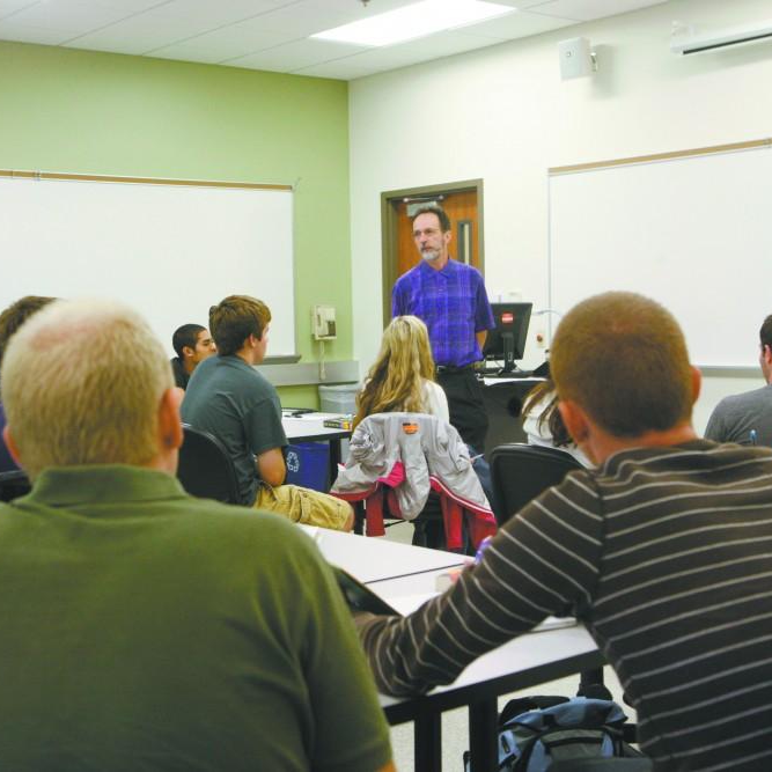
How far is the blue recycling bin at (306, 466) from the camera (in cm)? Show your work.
Edge pixels: (313, 440), (313, 490)
True size across the view ≈ 23.9 cm
Apparent size = 490 - 440 = 50 px
Focal length ≈ 1140 px
Distance from the camera = focal length · true size / apparent size = 1140 · 23.9 / 50 = 544.9 cm
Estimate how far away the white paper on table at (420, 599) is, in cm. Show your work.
Edge pixels: (386, 600), (577, 623)
True size across the view ≈ 33.5 cm
Apparent size = √((577 - 386)² + (623 - 600)²) = 192 px
Distance from the camera = focal length · true size / apparent size = 1140 · 33.5 / 192 = 198.9 cm
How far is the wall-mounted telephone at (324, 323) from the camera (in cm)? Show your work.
Edge pixels: (324, 305), (324, 341)
True size across the view ≈ 25.8 cm
Apparent size = 341 - 305 = 36 px
Distance from the camera = focal length · true size / apparent size = 1140 · 25.8 / 36 = 817.0 cm
